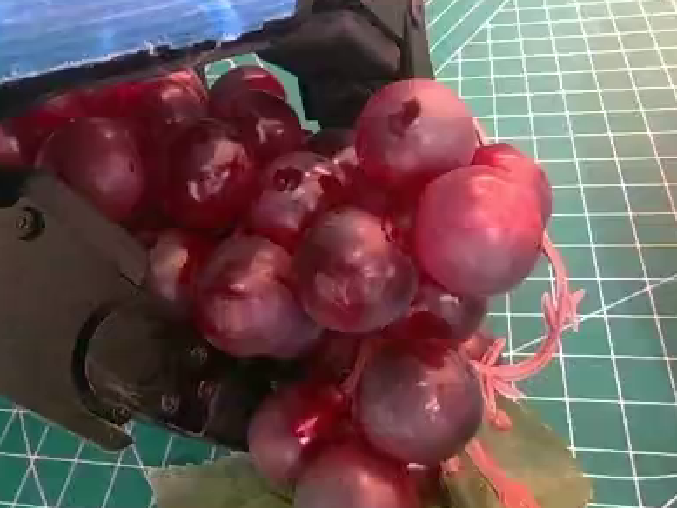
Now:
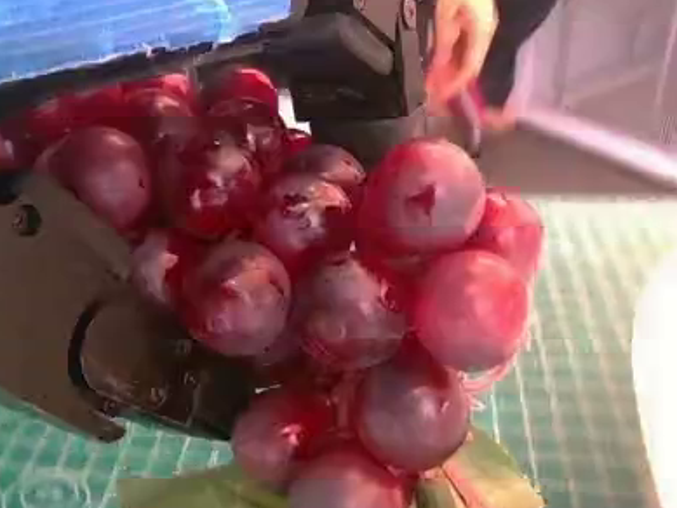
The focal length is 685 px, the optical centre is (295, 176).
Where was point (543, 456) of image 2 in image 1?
[639, 197]
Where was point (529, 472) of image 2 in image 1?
[622, 215]
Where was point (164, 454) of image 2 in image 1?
hidden
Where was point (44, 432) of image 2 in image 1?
hidden
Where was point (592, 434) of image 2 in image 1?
out of view
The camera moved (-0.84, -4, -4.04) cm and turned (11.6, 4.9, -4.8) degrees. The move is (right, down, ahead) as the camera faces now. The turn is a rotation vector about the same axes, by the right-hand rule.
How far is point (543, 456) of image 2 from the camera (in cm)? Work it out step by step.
In image 1: (639, 197)
Lens distortion: small
With the camera's turn undone = (639, 197) rotated by (-11.6, -4.9, 4.8) degrees = (569, 361)
Disparity in y = 361 − 456 = -95 px
Pixels from centre = 361 − 176 = 185 px
Depth = (focal length × move down − pixels from centre × move ahead) ÷ disparity = (685 × (-4) − 185 × (-4.04)) ÷ (-95) = (-2740 − (-747.4)) ÷ (-95) = -1992.6 ÷ (-95) = 21.0 cm
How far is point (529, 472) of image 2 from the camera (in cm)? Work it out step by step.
In image 1: (622, 215)
Lens distortion: small
With the camera's turn undone = (622, 215) rotated by (-11.6, -4.9, 4.8) degrees = (553, 379)
Disparity in y = 379 − 472 = -93 px
Pixels from centre = 379 − 176 = 203 px
Depth = (focal length × move down − pixels from centre × move ahead) ÷ disparity = (685 × (-4) − 203 × (-4.04)) ÷ (-93) = (-2740 − (-820.12)) ÷ (-93) = -1919.88 ÷ (-93) = 20.6 cm
